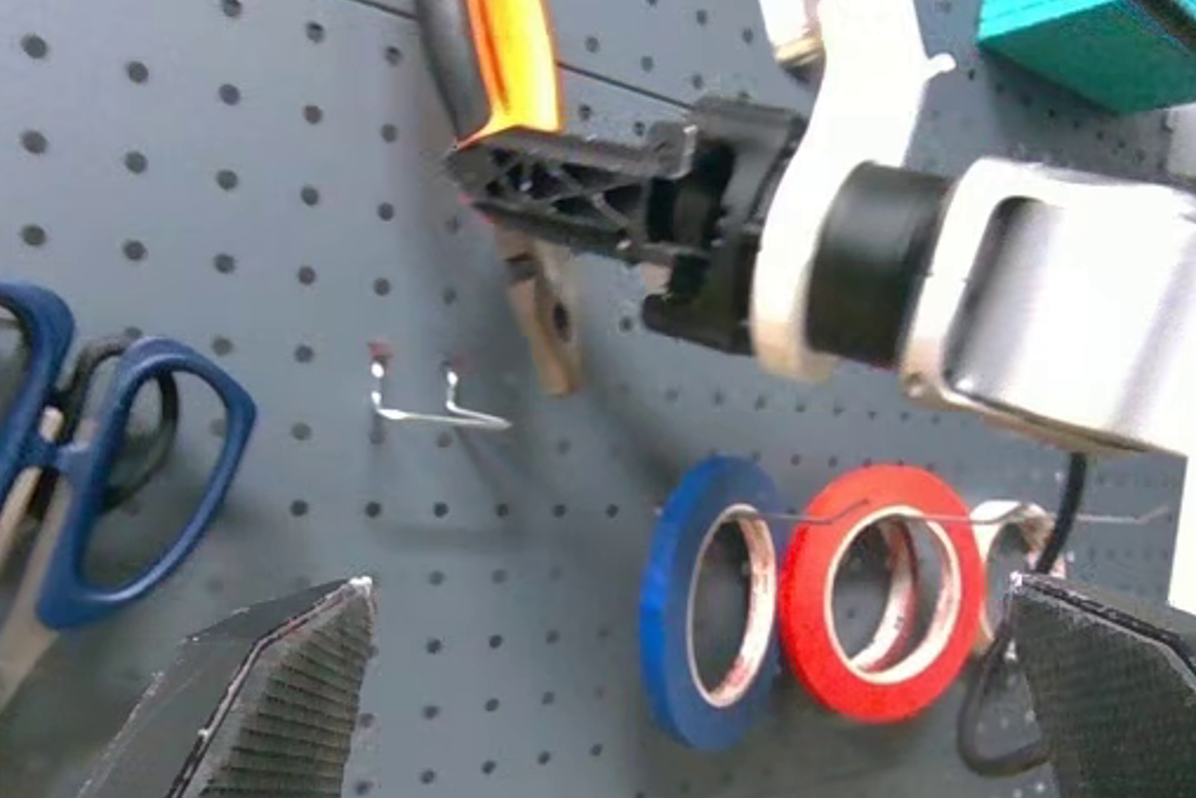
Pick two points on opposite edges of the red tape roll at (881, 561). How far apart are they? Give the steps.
True size ≈ 12.3 cm
Endpoints: (881, 467), (881, 721)
Size in the image = 721 - 467 = 254 px
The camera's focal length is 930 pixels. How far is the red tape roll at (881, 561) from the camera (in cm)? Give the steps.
Depth = focal length · true size / size in the image = 930 · 12.3 / 254 = 45.0 cm
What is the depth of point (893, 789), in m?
0.50
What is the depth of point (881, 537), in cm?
44.9
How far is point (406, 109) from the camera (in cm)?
30.1
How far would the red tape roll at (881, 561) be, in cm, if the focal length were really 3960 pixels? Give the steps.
Depth = focal length · true size / size in the image = 3960 · 12.3 / 254 = 191.8 cm
